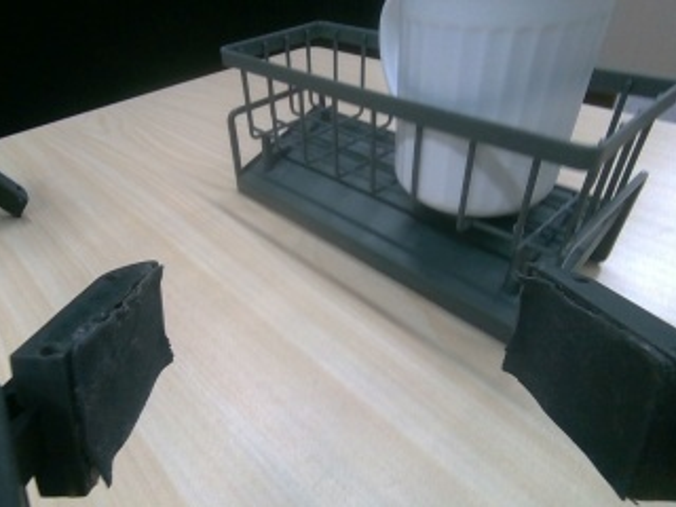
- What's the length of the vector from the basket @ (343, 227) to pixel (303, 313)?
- 65 mm.
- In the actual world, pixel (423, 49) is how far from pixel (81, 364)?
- 179 mm.
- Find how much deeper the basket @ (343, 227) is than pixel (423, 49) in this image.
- 92 mm.
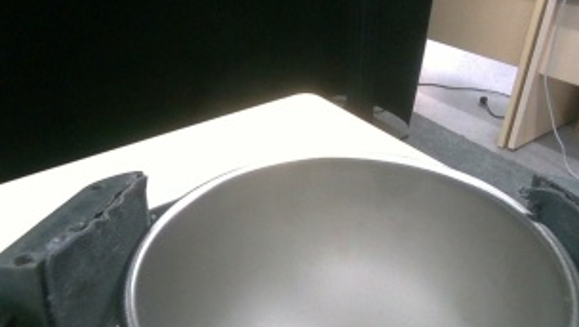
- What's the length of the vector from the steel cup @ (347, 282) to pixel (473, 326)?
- 37 mm.
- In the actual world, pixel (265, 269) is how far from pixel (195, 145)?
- 395 mm.
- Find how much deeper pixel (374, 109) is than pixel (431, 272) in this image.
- 1554 mm.
